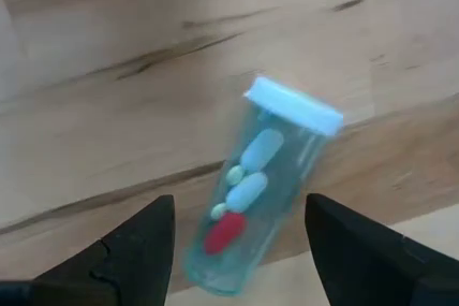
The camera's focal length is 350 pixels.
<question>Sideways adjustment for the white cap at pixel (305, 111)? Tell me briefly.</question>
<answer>Around 2 cm right.</answer>
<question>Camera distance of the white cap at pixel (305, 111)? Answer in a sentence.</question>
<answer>That's 11 cm.</answer>
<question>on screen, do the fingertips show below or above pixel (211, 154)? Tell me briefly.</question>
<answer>The fingertips appear below pixel (211, 154) in the picture.</answer>
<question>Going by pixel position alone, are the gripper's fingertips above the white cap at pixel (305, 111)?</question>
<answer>No.</answer>
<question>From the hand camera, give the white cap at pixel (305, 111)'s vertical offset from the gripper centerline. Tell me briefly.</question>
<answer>Roughly 3 cm up.</answer>
